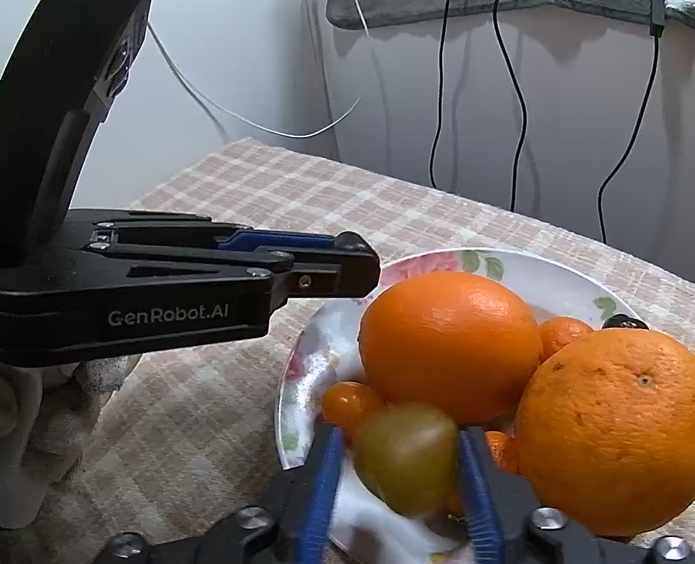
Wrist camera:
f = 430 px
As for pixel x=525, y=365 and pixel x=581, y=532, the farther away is pixel x=525, y=365.
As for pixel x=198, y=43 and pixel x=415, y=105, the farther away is pixel x=415, y=105.
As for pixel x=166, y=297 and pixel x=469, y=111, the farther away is pixel x=469, y=111.
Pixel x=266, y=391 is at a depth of 224 mm.
